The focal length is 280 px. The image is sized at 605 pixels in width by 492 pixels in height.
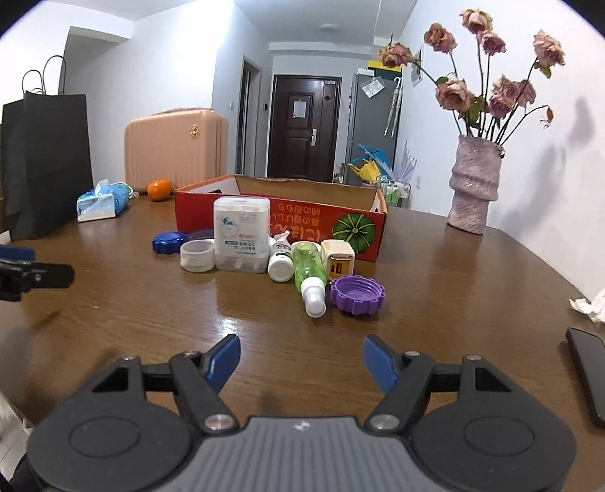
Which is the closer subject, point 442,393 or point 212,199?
point 442,393

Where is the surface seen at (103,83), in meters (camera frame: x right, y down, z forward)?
(-2.579, -2.443, 2.283)

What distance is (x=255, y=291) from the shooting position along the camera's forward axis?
0.288m

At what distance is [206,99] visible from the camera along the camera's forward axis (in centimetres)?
237.6

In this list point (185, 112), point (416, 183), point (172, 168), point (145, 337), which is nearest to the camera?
point (145, 337)

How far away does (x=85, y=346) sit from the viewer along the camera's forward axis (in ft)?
0.587

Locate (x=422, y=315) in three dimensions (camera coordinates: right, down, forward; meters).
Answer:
(0.121, 0.044, 0.268)

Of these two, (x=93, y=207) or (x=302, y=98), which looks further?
(x=302, y=98)

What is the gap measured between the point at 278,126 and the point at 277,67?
112.5 centimetres

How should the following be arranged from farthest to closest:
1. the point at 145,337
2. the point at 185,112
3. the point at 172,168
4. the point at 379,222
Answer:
the point at 172,168 > the point at 185,112 > the point at 379,222 > the point at 145,337

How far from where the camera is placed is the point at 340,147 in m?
4.415

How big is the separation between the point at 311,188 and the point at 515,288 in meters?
0.435

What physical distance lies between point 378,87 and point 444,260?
9.652ft

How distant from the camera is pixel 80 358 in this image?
6.50 inches

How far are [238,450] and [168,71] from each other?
3.470 metres

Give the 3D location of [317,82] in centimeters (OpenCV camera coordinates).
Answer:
(23.3, -321.8, 395.6)

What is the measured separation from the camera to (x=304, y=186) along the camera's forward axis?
572 millimetres

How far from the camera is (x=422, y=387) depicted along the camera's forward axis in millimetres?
70

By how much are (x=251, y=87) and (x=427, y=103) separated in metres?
2.958

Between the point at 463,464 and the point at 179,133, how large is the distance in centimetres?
78.7

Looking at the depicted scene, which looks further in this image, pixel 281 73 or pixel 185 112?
pixel 281 73

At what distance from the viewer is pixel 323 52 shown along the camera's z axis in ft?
11.916

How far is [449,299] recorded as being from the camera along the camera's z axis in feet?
0.997
